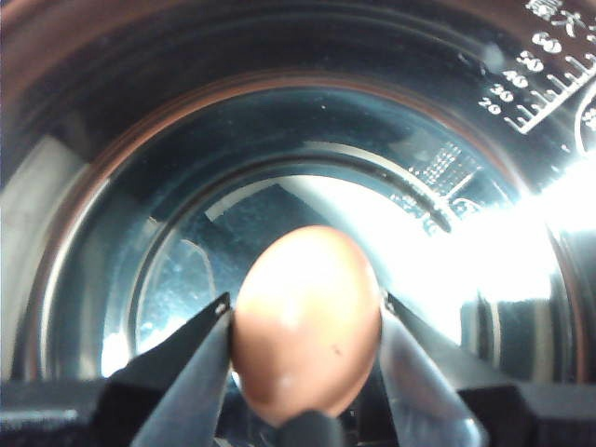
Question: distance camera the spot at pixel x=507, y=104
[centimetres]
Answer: 13.2

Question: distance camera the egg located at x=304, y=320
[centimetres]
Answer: 11.2

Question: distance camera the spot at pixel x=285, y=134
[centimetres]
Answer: 17.7

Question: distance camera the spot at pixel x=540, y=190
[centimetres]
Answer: 13.7

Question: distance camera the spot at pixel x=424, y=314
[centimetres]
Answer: 17.5

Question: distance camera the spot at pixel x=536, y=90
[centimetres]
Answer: 12.3

